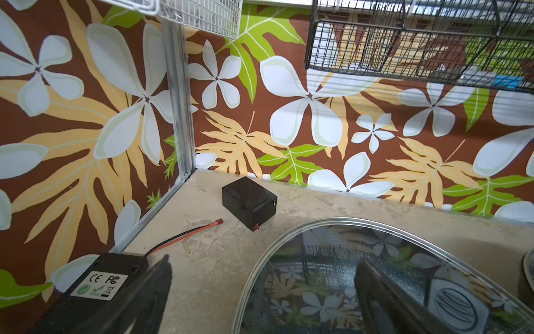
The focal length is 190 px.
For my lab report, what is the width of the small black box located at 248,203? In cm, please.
About 11.1 cm

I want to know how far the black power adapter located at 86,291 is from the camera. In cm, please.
About 22.8 cm

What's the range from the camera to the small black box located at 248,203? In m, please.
About 0.364 m

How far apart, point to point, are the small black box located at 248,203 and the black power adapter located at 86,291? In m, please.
About 0.243 m

